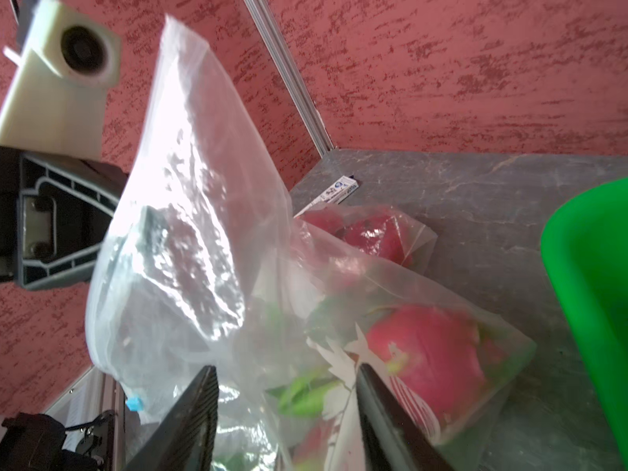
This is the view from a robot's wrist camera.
- Not the pixel distance, the real one: how far is the spot at (x=15, y=197) from the spot at (x=380, y=369) (cm)?
- 23.8 cm
- Give the depth of the spot at (x=15, y=197) relative to the camera. [cm]
- 11.6 cm
- From where this photo was taken, how far away is the spot at (x=552, y=280) (cm)?
- 20.8 cm
